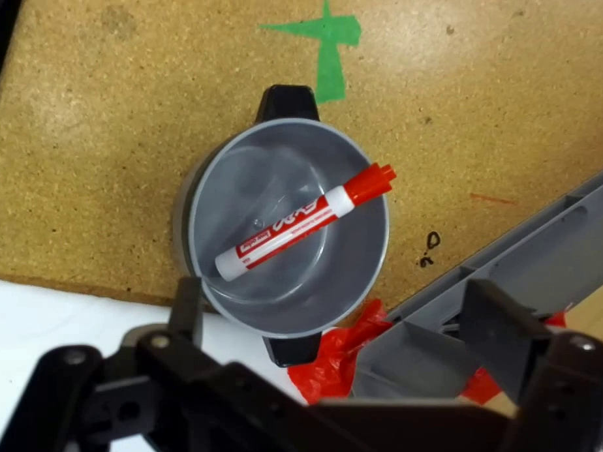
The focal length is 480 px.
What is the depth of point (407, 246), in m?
0.369
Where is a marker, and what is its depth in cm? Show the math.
Pixel: (369, 184)
Opposite edges: (218, 270), (393, 170)
Apparent size = √((393 - 218)² + (270 - 170)²) = 202 px
True size ≈ 11.9 cm
Distance = focal length × true size / apparent size = 480 × 11.9 / 202 = 28.3 cm
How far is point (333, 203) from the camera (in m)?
0.274
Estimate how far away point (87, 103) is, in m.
0.277
